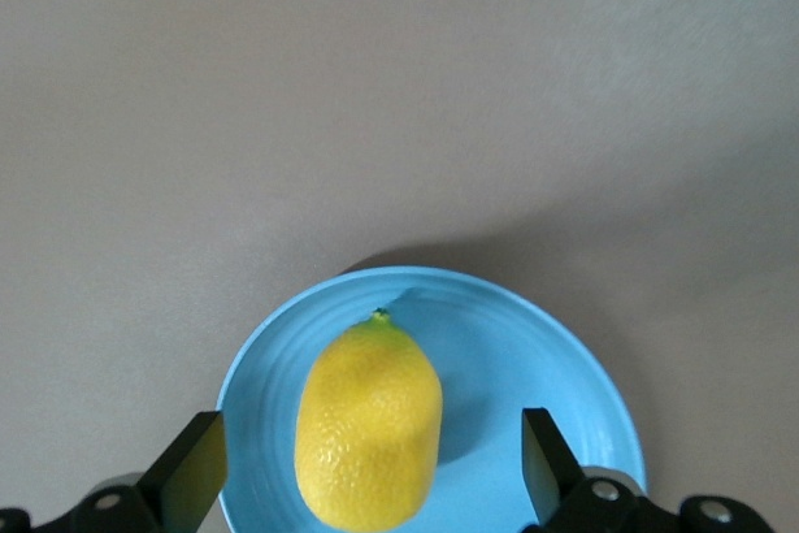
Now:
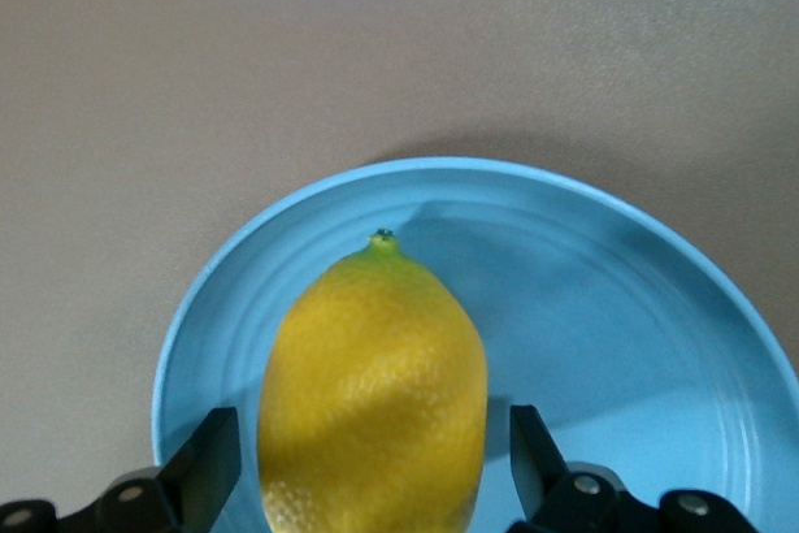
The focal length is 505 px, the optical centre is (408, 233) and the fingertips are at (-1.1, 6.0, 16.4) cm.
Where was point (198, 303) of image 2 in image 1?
[252, 346]
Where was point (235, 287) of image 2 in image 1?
[277, 336]
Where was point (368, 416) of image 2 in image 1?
[367, 428]
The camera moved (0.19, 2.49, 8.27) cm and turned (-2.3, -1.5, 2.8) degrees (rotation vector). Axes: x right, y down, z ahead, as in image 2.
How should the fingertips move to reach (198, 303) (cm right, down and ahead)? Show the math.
Match in image 1: (252, 346)
Lens distortion: small
Corrected for the turn = (252, 346) rotated by (2.3, 1.5, -2.8) degrees = (273, 331)
Parallax in x = 273 − 198 = 75 px
Pixels from centre = 273 − 408 = -135 px
Depth = (focal length × move right − pixels from centre × move ahead) / parallax = (505 × 0.19 − (-135) × 8.27) / 75 = (95.95 − (-1116.45)) / 75 = 1212.4 / 75 = 16.2 cm
Right of the camera = (x − centre x) × depth / focal length = (198 − 408) × 16.2 / 505 = -6.7 cm
Down from the camera = (y − centre y) × depth / focal length = (303 − 233) × 16.2 / 505 = 2.2 cm
Offset = (right, down, depth) − fingertips = (-6.7, 2.2, 16.2) − (-1.1, 6.0, 16.4) = (-5.6, -3.8, -0.2) cm
Would closing now pinch that exact spot? no
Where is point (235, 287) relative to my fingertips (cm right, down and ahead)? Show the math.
Match in image 1: (277, 336)
Lens distortion: small
Corrected for the turn = (277, 336) rotated by (2.3, 1.5, -2.8) degrees = (297, 320)
Parallax in x = 297 − 235 = 62 px
Pixels from centre = 297 − 408 = -111 px
Depth = (focal length × move right − pixels from centre × move ahead) / parallax = (505 × 0.19 − (-111) × 8.27) / 62 = (95.95 − (-917.97)) / 62 = 1013.92 / 62 = 16.4 cm
Right of the camera = (x − centre x) × depth / focal length = (235 − 408) × 16.4 / 505 = -5.6 cm
Down from the camera = (y − centre y) × depth / focal length = (287 − 233) × 16.4 / 505 = 1.8 cm
Offset = (right, down, depth) − fingertips = (-5.6, 1.8, 16.4) − (-1.1, 6.0, 16.4) = (-4.5, -4.2, 0.0) cm
Would closing now pinch that exact spot? no
